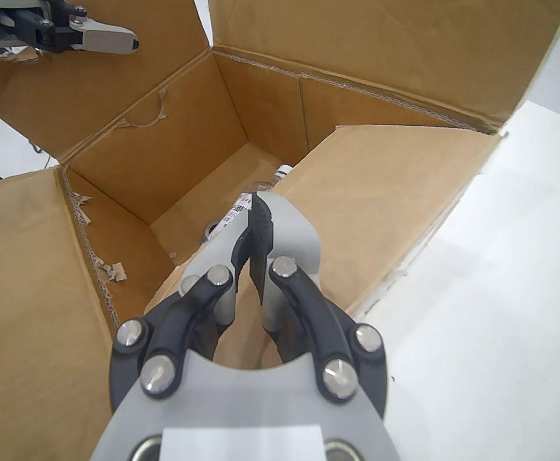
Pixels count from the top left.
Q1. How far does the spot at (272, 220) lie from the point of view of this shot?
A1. 97 millimetres

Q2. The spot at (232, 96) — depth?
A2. 317 millimetres

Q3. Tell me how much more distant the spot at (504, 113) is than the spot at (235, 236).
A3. 37 millimetres

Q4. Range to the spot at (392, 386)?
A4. 230 millimetres

